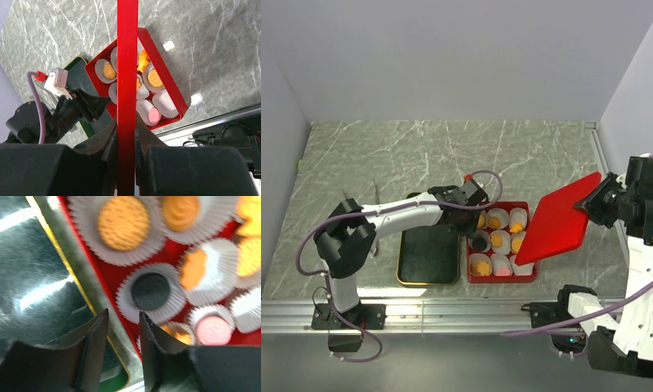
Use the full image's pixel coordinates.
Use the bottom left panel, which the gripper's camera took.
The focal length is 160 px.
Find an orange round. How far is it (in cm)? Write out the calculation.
Pixel: (123, 223)
Opposite edges: (97, 223), (148, 223)
Size in the image = 148 − 97 = 51 px
Physical size ≈ 4.6 cm
Distance = focal length × physical size ÷ size in the image = 160 × 4.6 ÷ 51 = 14.4 cm
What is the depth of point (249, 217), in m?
0.146
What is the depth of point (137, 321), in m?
0.180
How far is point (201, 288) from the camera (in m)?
0.208
